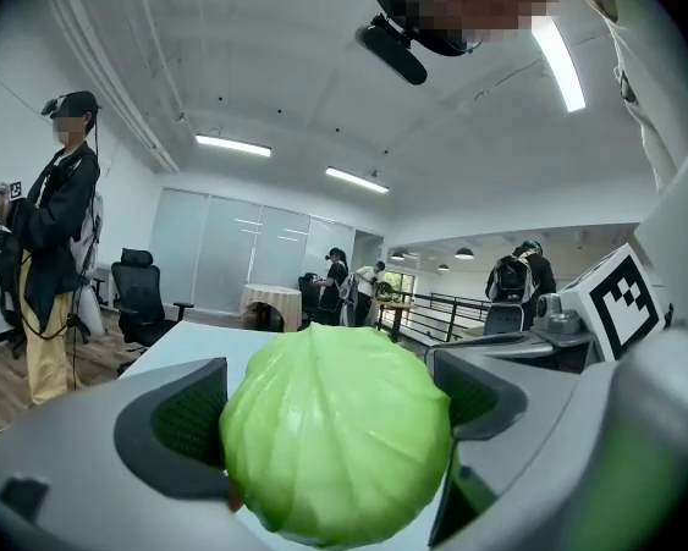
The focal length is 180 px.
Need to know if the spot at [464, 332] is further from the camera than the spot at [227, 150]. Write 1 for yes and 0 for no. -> 0
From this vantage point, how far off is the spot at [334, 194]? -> The spot at [334, 194] appears at a camera distance of 3.91 m.
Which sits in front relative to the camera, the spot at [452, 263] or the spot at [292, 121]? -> Of the spot at [452, 263] and the spot at [292, 121], nearest the camera position is the spot at [292, 121].
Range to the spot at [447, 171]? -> The z-distance from the camera to the spot at [447, 171] is 3.11 m.
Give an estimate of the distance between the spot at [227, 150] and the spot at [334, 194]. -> Measured point to point, the spot at [227, 150] and the spot at [334, 194] are 2.42 m apart.
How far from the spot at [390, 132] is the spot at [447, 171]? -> Straight-line distance, the spot at [447, 171] to the spot at [390, 132]: 1.41 m.
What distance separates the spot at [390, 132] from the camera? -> Looking through the camera, the spot at [390, 132] is about 2.55 m away.
